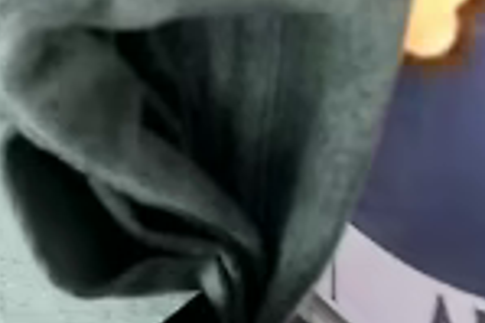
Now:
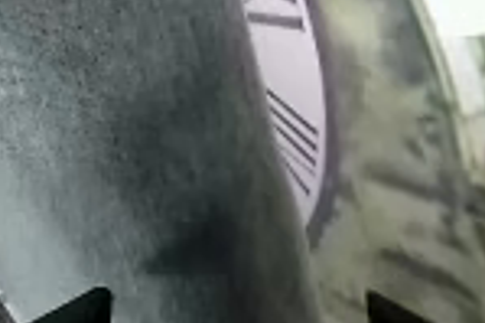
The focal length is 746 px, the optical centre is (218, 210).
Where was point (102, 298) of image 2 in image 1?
on the gripper
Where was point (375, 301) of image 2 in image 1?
on the gripper
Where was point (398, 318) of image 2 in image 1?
on the gripper
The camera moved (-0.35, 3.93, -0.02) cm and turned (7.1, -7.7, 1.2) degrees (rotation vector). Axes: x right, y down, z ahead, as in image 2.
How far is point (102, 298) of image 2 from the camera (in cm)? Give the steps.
Same point in image 1: it moves with the camera, so can't triangulate
Estimated depth ≈ 15.8 cm
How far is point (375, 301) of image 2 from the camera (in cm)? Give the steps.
Same point in image 1: it moves with the camera, so can't triangulate
Estimated depth ≈ 15.8 cm
